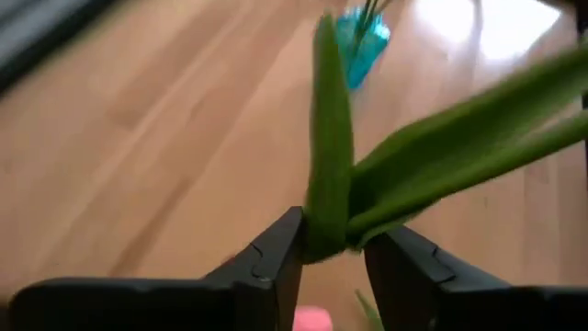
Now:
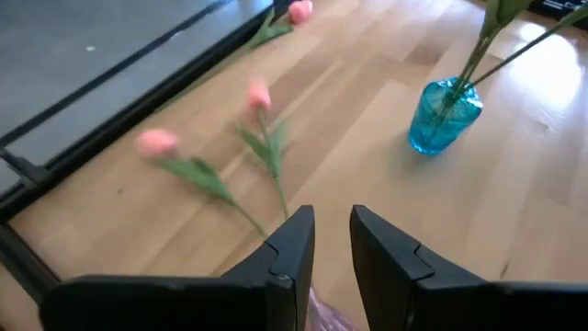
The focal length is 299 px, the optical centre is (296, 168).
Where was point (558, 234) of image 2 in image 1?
hidden
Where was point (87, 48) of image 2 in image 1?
out of view
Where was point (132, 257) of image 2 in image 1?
[42, 235]
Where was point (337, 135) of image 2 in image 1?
[257, 79]
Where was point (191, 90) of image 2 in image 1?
[82, 42]
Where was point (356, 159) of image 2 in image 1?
[279, 100]
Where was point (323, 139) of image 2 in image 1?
[243, 84]
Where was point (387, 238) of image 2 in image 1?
on the gripper
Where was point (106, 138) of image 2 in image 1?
out of view
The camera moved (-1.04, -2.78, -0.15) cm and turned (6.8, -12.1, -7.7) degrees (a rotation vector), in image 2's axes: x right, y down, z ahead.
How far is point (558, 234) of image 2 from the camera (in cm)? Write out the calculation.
In image 1: hidden, so can't triangulate
Depth ≈ 36.3 cm
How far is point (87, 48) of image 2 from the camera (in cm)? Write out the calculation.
In image 1: out of view, so can't triangulate
Depth ≈ 179.3 cm
